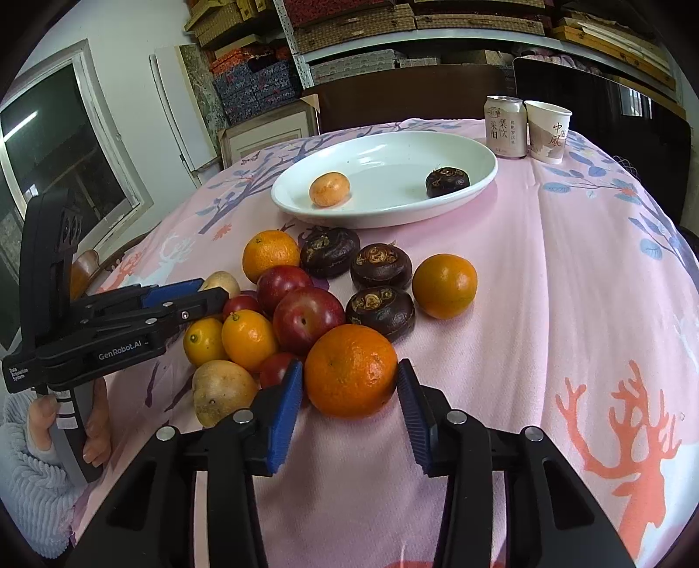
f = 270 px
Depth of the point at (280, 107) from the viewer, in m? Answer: around 1.027m
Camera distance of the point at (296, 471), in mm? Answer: around 114mm
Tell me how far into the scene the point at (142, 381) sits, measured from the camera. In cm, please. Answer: around 17.9cm
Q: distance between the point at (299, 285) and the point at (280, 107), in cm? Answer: around 128.7cm
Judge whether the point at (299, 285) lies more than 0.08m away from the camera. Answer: yes
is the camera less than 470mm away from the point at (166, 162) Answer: no
